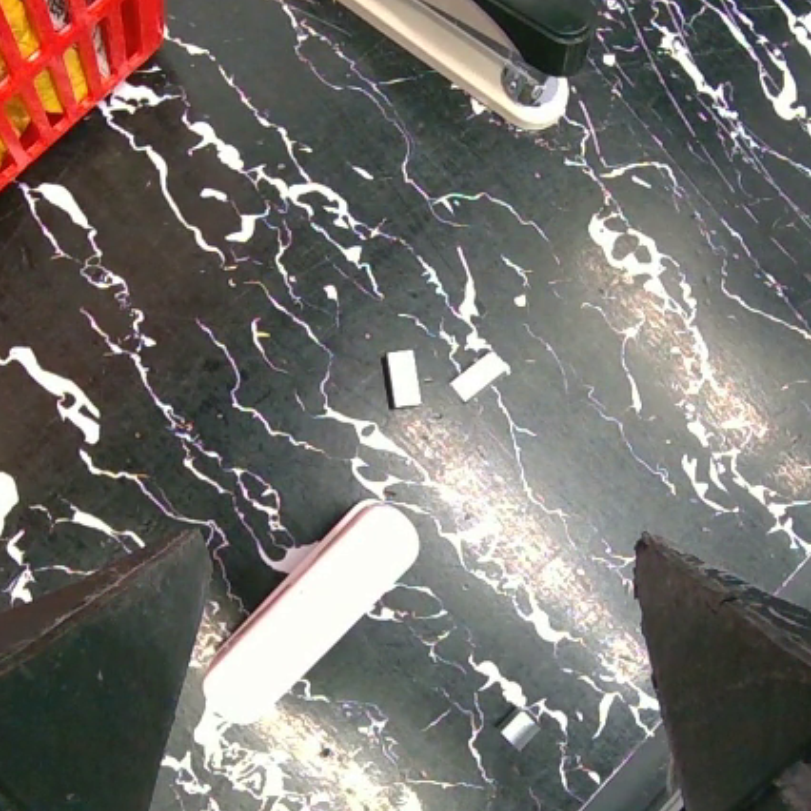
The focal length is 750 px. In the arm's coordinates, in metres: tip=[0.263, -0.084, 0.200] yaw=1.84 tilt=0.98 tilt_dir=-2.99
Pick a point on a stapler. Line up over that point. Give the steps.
Stapler: at (509, 50)
Where the gripper would land: (356, 546)
Offset right in the picture ≈ 0.063 m
Offset up in the picture ≈ 0.218 m
Picture right, in the arm's axes = (cos(yaw), sin(yaw)) = (cos(1.84), sin(1.84)) = (-0.266, 0.964)
Picture up, in the arm's axes = (-sin(yaw), cos(yaw)) = (-0.964, -0.266)
Move = offset right × picture right + offset up × picture up = 0.063 × (-0.266, 0.964) + 0.218 × (-0.964, -0.266) = (-0.227, 0.003) m
Goal = tip + move = (0.263, -0.084) + (-0.227, 0.003) = (0.036, -0.081) m
Length of the move = √((-0.227)² + 0.003²) = 0.227 m
Lined up already (within 0.02 m)? 0.227 ≥ 0.02, so no
